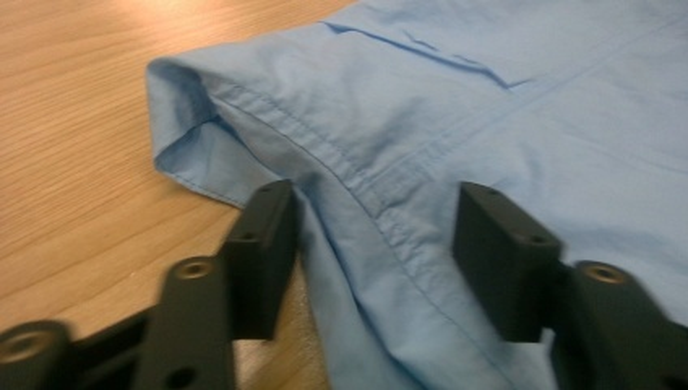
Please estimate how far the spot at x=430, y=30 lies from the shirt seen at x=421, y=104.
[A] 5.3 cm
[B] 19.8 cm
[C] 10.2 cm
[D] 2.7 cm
A
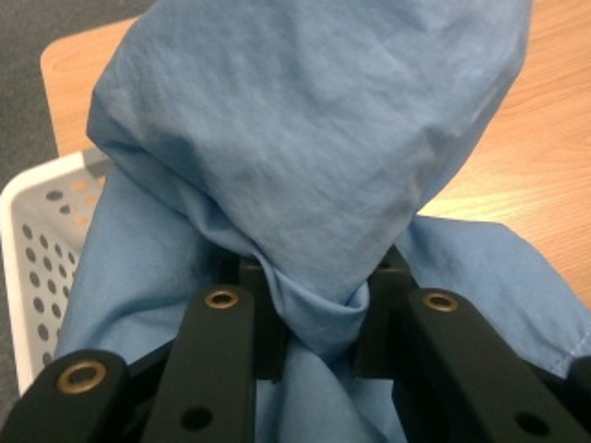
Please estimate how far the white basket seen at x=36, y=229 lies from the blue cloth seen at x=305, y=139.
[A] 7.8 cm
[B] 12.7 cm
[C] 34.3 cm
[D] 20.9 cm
D
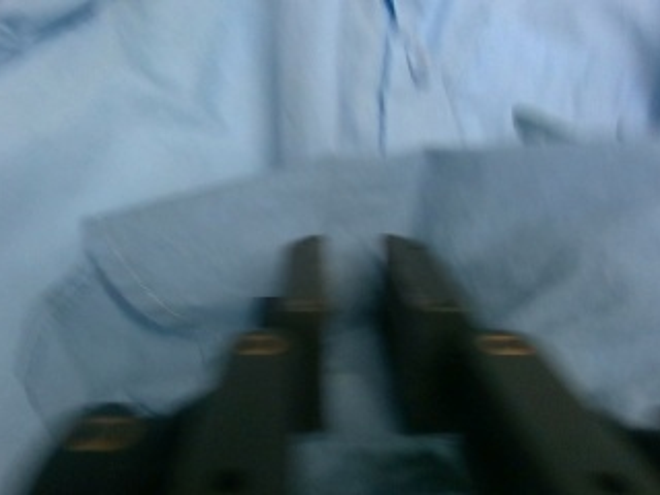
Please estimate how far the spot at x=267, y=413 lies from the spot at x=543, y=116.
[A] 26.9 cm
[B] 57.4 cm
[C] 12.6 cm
C
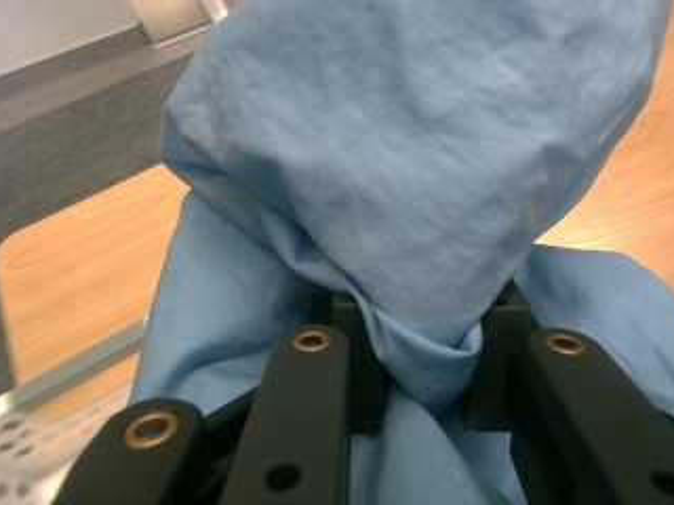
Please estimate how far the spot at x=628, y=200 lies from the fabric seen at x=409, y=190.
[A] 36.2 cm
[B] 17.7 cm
A
